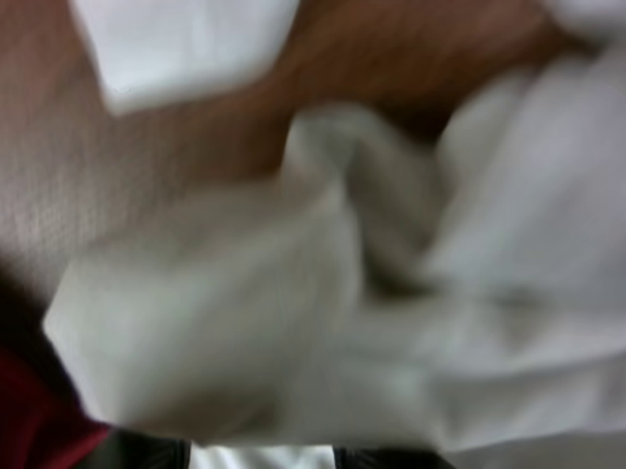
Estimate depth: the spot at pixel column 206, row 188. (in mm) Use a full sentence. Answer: The estimated depth of the spot at pixel column 206, row 188 from the camera is 81 mm.
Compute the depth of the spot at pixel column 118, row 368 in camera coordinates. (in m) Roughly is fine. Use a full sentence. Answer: In this image, the depth of the spot at pixel column 118, row 368 is roughly 0.08 m.
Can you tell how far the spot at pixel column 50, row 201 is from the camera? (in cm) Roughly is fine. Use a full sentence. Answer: The camera is separated from the spot at pixel column 50, row 201 by 8 cm.
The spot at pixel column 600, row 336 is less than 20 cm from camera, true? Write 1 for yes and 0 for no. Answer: 1
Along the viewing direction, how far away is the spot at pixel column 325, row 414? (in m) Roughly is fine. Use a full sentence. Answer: Along the camera's viewing axis, the spot at pixel column 325, row 414 is 0.09 m out.
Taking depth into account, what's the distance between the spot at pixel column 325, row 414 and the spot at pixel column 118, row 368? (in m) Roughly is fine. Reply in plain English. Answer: Straight-line distance, the spot at pixel column 325, row 414 to the spot at pixel column 118, row 368: 0.04 m.
